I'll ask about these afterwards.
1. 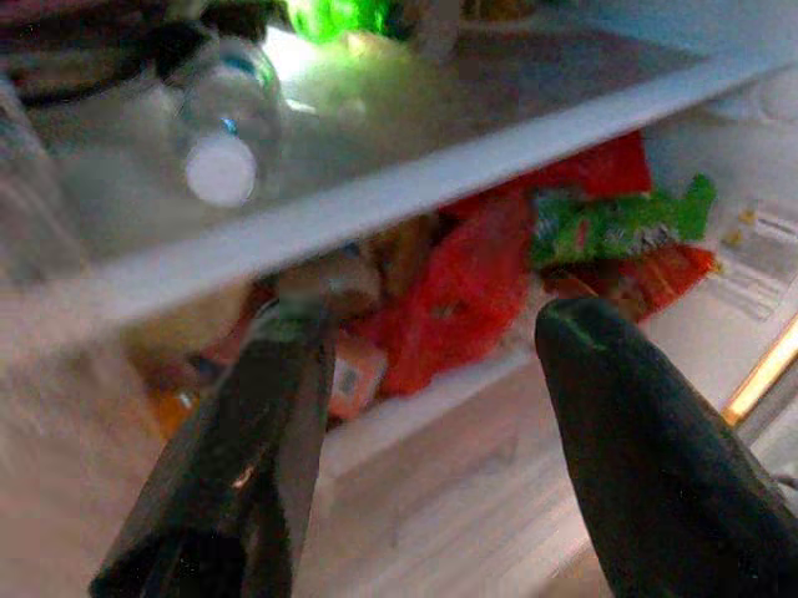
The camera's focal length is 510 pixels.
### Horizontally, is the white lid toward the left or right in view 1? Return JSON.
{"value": "left"}

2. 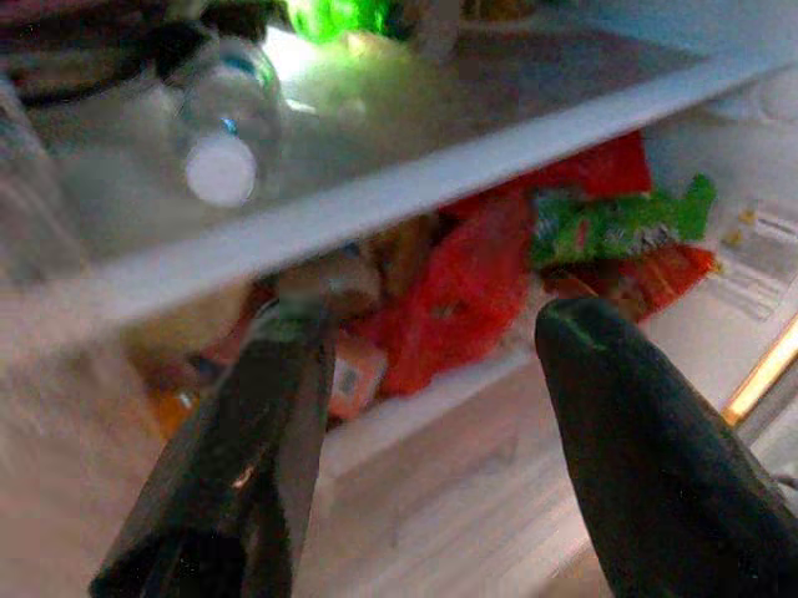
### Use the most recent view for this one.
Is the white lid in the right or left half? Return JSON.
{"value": "left"}

